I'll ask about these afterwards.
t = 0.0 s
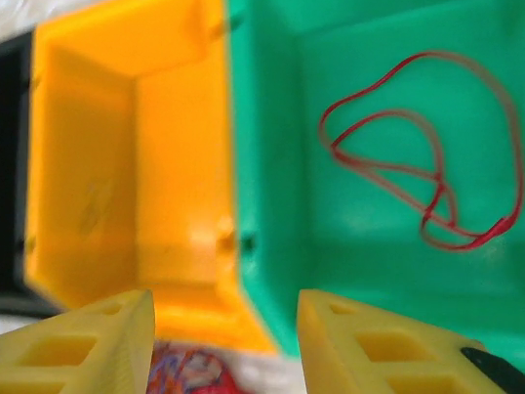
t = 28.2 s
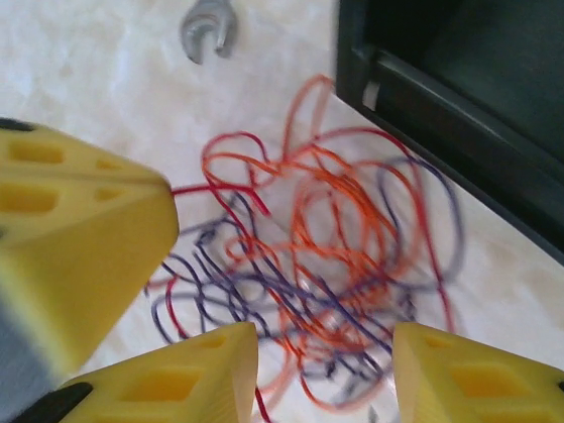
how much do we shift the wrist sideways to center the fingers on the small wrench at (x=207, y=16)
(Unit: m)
left by 0.056 metres
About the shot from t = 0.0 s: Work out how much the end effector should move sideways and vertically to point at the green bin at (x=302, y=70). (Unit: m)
right by 0.045 metres / up by 0.025 metres
